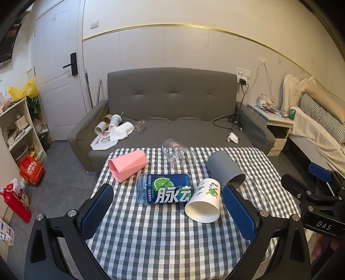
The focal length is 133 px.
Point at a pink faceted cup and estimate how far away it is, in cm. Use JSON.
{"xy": [127, 164], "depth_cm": 31.7}
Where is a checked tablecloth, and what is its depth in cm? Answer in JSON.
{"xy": [163, 237], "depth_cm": 21.9}
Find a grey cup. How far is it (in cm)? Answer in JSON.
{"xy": [226, 168], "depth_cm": 28.8}
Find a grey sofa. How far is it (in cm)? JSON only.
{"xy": [172, 107], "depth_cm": 107.3}
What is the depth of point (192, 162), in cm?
39.4
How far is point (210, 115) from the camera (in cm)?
109.6
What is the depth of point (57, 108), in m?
1.153
